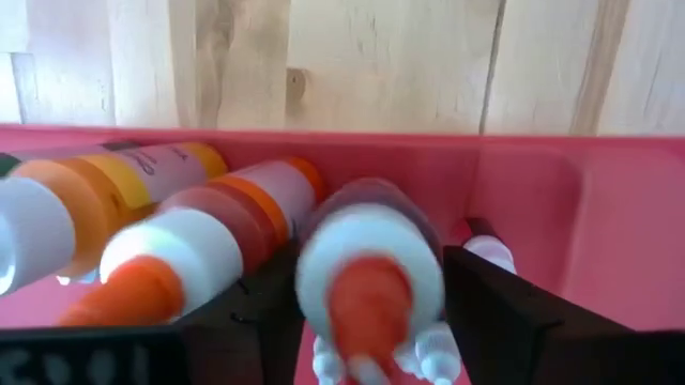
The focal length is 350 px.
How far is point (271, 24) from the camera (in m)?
0.151
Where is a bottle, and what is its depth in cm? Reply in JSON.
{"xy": [72, 198], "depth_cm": 9.0}
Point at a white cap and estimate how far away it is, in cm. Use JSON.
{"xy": [36, 224], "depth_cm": 8.3}
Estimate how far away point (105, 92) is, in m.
0.172
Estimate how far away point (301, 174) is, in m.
0.140
